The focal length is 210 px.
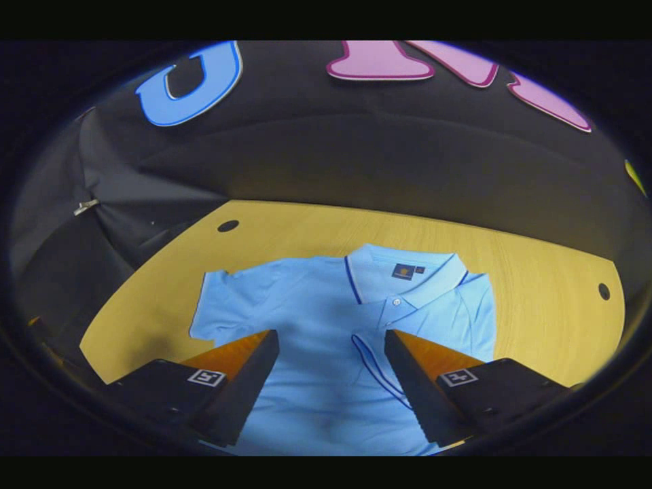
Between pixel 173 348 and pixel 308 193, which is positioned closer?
pixel 173 348

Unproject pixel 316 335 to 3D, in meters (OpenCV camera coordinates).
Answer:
(-0.013, 0.125, 0.228)

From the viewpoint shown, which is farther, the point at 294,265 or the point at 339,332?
the point at 294,265

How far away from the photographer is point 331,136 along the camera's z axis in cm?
30.0

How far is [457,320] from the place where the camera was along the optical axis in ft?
0.69

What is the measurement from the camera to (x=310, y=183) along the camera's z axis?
0.43m

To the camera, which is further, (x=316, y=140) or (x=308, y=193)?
(x=308, y=193)

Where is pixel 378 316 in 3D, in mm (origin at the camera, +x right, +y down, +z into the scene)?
(67, 103, 243)

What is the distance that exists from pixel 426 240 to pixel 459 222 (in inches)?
4.55

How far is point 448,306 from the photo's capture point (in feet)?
0.76

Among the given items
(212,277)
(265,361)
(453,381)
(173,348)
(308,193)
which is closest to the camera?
(453,381)

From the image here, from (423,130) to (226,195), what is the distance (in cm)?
57.2

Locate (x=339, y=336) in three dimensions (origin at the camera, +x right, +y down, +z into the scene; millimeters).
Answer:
(16, 125, 225)

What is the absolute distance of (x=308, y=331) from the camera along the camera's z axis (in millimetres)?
234

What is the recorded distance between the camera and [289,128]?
30.2 cm

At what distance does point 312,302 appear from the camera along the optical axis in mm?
271

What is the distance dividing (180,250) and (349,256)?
1.450 ft

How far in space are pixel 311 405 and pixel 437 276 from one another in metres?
0.27

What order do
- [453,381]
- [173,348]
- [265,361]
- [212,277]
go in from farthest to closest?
1. [212,277]
2. [173,348]
3. [265,361]
4. [453,381]

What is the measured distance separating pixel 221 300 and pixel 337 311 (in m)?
0.19

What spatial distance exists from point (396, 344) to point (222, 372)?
0.367 feet

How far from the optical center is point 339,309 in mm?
258

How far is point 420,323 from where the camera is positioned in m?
0.22
